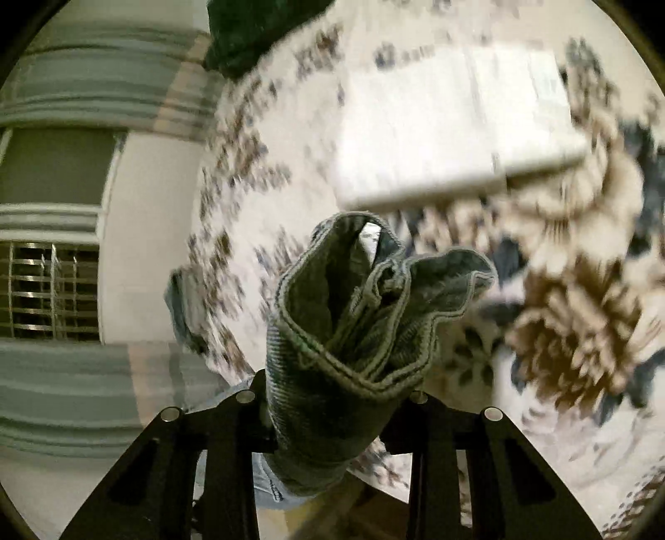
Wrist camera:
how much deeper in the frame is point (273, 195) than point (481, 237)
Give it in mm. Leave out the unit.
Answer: 294
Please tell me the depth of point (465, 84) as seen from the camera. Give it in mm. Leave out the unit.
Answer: 173
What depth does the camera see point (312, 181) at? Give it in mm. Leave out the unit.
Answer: 407
